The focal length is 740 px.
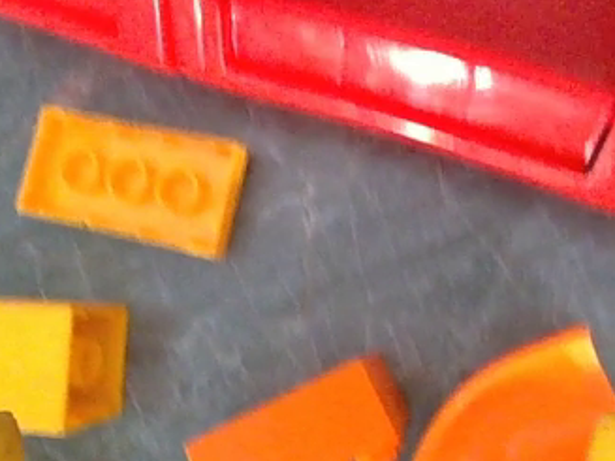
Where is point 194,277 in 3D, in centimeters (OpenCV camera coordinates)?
(-3.3, 1.3, 21.5)

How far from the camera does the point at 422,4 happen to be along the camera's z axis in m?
0.203

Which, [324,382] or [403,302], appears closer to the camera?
[324,382]

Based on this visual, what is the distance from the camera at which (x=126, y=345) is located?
0.218 meters

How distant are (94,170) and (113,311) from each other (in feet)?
0.134

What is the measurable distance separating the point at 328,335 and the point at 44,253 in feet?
0.303

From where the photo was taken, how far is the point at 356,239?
0.205 metres

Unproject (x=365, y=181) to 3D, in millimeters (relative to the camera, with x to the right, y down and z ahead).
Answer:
(16, -14, 206)

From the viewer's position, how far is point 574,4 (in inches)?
7.63

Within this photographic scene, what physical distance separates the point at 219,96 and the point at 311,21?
0.198ft

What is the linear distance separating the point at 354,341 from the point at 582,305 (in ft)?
0.197

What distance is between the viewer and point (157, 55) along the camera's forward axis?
0.614ft

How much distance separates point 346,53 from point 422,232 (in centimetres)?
5.8

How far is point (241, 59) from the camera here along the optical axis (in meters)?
0.180

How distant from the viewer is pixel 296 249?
20.9 cm

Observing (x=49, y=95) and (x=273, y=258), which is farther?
(x=49, y=95)

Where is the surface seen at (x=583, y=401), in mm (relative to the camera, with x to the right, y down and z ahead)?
(66, 41, 179)

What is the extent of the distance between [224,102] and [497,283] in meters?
0.094

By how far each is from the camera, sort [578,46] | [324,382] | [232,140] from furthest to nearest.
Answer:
[232,140], [578,46], [324,382]

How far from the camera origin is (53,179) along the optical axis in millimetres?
217

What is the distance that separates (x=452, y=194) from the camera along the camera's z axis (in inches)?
7.89

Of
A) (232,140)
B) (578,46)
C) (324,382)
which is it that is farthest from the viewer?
(232,140)

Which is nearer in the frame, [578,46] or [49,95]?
[578,46]
